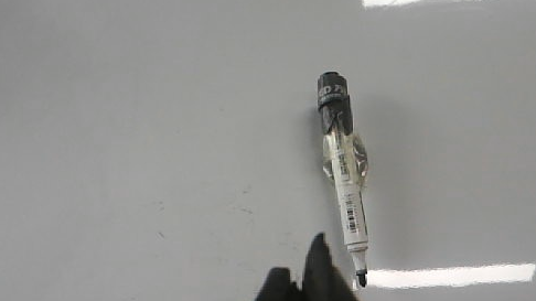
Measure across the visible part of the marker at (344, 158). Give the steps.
True span ~ 13.5 cm
Opposite edges: (336, 72), (358, 285)
Span in pixels = sqrt((358 - 336)**2 + (285 - 72)**2) = 214 px
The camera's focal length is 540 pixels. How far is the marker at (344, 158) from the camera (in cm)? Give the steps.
Depth = focal length * true span / span in pixels = 540 * 13.5 / 214 = 34.1 cm
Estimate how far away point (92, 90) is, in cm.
37.7
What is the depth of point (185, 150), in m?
0.36
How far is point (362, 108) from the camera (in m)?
0.37
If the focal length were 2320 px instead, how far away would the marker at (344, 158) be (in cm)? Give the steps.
Depth = focal length * true span / span in pixels = 2320 * 13.5 / 214 = 146.4 cm
